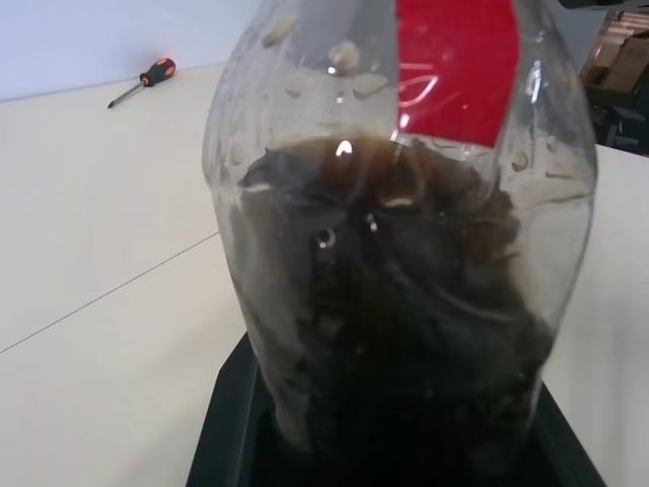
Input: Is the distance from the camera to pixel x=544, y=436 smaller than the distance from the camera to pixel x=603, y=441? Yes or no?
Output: Yes.
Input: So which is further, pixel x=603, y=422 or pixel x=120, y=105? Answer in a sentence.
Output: That would be pixel x=120, y=105.
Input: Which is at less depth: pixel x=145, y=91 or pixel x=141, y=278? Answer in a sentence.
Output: Pretty sure it's pixel x=141, y=278.
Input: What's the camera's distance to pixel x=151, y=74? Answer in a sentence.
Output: That's 598 millimetres.
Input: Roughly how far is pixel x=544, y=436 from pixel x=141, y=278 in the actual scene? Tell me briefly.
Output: Around 260 millimetres, point to point.
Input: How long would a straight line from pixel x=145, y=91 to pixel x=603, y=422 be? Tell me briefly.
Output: About 647 millimetres, straight-line.
